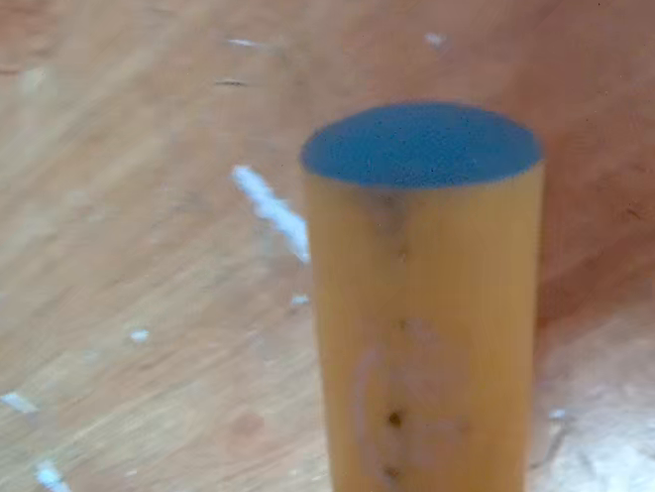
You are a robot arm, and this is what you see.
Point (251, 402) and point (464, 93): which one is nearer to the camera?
point (464, 93)
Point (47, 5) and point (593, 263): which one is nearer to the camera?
point (593, 263)
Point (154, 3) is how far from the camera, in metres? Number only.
0.149
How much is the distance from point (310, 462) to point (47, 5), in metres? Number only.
0.114
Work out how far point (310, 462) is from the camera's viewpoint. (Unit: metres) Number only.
0.158
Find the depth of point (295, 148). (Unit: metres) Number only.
0.141
